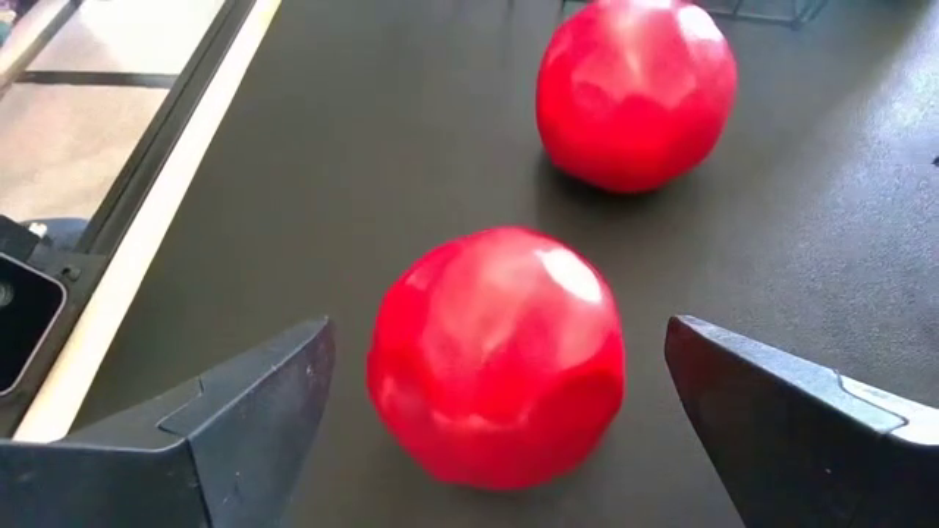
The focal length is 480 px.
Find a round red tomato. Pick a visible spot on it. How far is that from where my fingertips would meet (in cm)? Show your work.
Where the fingertips would meet: at (516, 347), depth ≈ 10.9 cm
Round red tomato: at (637, 74), depth ≈ 15.1 cm
Forward = object depth - fingertip depth = 15.1 - 10.9 = 4.2 cm
Right of the fingertips ≈ 4.3 cm
Down from the fingertips ≈ -7.9 cm
Straight-line distance = sqrt(forward^2 + right^2 + down^2) = sqrt(4.2^2 + 4.3^2 + (-7.9)^2) = 9.9 cm
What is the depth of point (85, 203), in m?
1.42
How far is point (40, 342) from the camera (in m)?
0.17
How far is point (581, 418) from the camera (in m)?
0.11
